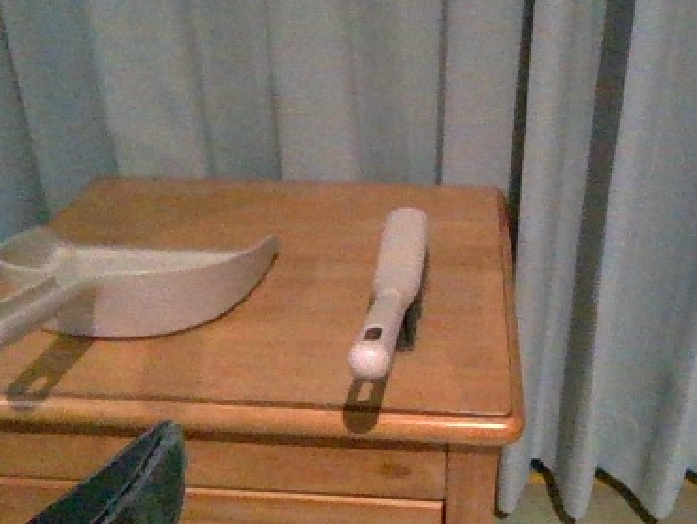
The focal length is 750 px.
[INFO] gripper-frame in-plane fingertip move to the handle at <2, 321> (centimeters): left by 26.8 / down by 18.1
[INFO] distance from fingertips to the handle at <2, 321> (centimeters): 44.6
